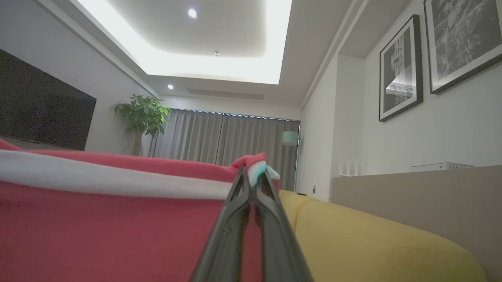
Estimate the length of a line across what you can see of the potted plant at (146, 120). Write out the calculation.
Real size ≈ 75.3 cm
Endpoints: (126, 129), (169, 111)
Apparent size = √((169 − 126)² + (129 − 111)²) = 47 px
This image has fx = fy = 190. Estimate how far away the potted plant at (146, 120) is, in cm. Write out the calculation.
Distance from the camera = focal length × real size ÷ apparent size = 190 × 75.3 ÷ 47 = 304.4 cm
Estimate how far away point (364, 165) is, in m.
1.73
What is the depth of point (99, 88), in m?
2.63
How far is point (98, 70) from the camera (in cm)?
258.2
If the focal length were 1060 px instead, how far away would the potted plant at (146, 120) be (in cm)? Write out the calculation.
Distance from the camera = focal length × real size ÷ apparent size = 1060 × 75.3 ÷ 47 = 1698.3 cm
